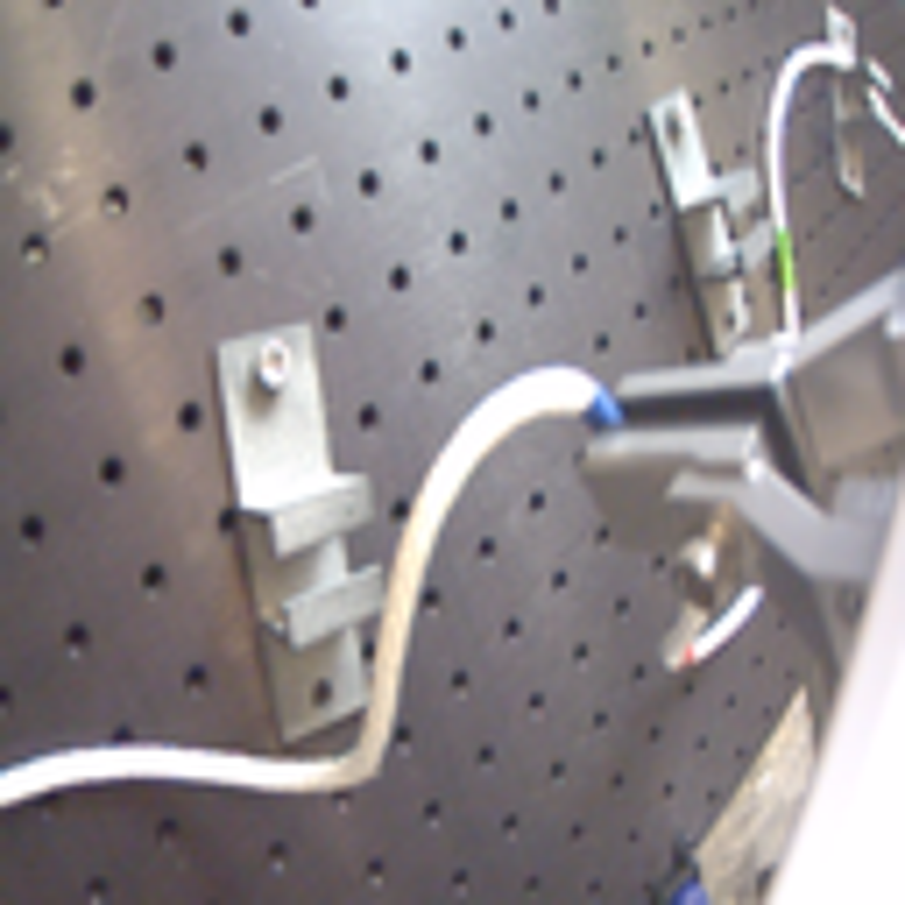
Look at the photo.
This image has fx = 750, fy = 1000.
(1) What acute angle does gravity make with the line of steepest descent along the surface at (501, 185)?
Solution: approximately 90°
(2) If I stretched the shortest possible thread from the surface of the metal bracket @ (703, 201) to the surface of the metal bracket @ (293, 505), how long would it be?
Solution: approximately 16.3cm
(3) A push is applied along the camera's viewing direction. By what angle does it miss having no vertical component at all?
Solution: approximately 57°
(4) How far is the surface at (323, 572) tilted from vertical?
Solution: approximately 85°
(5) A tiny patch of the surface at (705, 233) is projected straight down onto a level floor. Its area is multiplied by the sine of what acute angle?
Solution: approximately 86°
